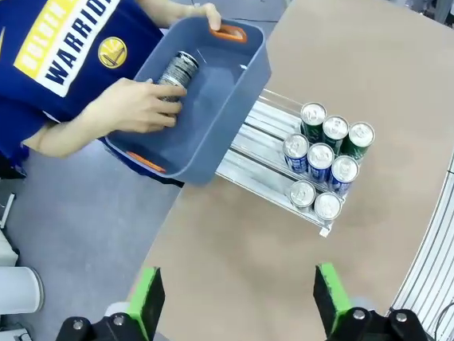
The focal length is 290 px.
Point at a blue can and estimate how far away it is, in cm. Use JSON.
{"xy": [345, 166], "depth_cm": 51.4}
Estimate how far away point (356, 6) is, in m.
0.725
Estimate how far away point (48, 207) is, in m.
1.986
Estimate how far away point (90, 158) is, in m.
1.973
